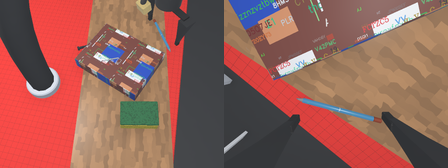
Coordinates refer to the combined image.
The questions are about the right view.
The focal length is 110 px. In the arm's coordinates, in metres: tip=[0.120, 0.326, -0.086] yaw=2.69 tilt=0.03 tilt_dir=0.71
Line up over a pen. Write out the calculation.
Pen: pixel (340, 110)
Going straight down, the gripper lands at: (340, 112)
Offset right in the picture ≈ 0.001 m
Offset up in the picture ≈ 0.003 m
Picture right, in the arm's axes = (cos(yaw), sin(yaw)) = (cos(2.69), sin(2.69)) = (-0.900, 0.436)
Picture up, in the arm's axes = (-sin(yaw), cos(yaw)) = (-0.436, -0.900)
Move = offset right * picture right + offset up * picture up = 0.001 * (-0.900, 0.436) + 0.003 * (-0.436, -0.900) = (-0.002, -0.002) m
Target = tip + move = (0.120, 0.326) + (-0.002, -0.002) = (0.118, 0.324) m
Length of the move = sqrt((-0.002)^2 + (-0.002)^2) = 0.003 m
Lined up already (within 0.02 m)? 0.003 < 0.02, so yes
